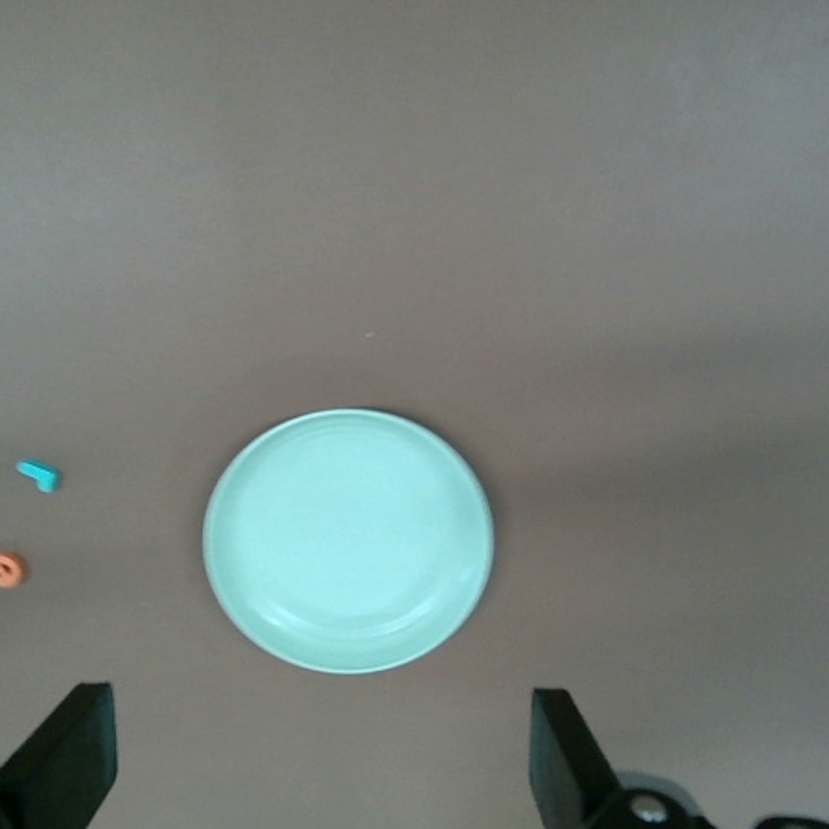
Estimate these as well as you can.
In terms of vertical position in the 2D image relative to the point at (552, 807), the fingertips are further up.
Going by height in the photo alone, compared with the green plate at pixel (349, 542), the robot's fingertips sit lower.
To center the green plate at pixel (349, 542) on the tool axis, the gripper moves 0.6 centimetres left and 5.1 centimetres down.
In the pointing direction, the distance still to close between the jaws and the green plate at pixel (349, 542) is 34.9 centimetres.
